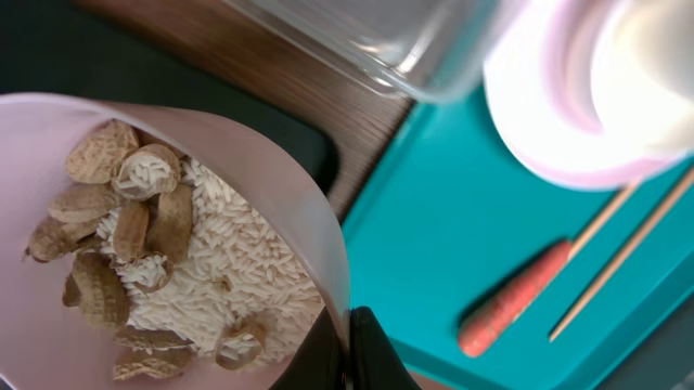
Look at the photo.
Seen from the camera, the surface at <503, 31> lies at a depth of 22.6 cm.
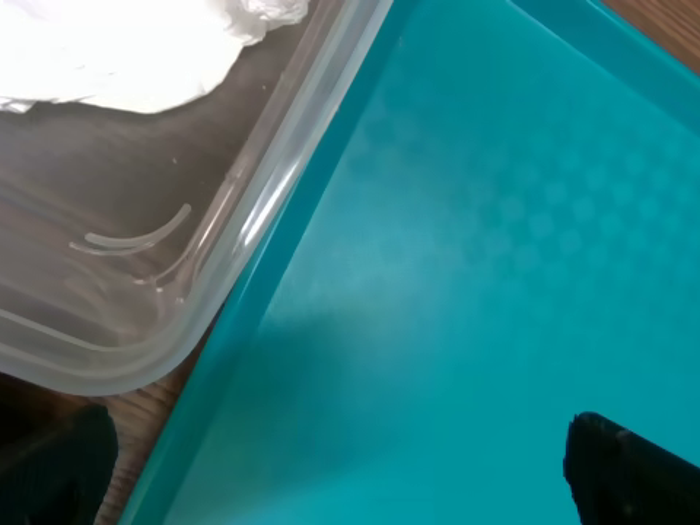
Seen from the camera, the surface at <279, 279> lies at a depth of 19.4 cm.
